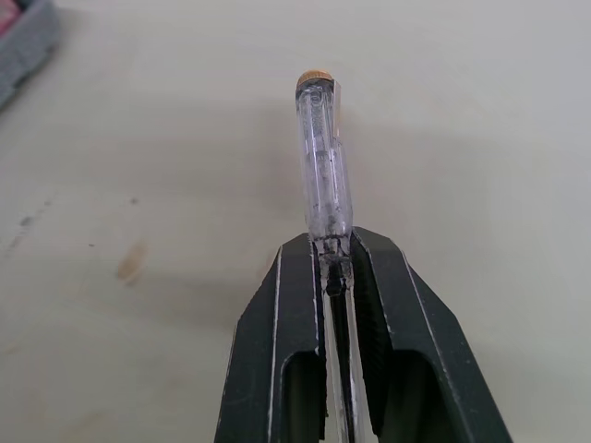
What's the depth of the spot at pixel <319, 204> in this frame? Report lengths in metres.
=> I'd say 0.095 metres.
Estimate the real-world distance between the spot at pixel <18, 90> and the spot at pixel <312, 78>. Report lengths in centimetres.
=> Around 14.6 centimetres, point to point.
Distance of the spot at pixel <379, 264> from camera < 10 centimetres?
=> yep
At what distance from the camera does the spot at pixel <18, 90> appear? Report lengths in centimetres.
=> Roughly 16.5 centimetres from the viewpoint.
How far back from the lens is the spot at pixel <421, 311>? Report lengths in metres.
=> Depth: 0.064 metres.
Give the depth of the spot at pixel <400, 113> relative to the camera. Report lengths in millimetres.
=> I'd say 156 millimetres.
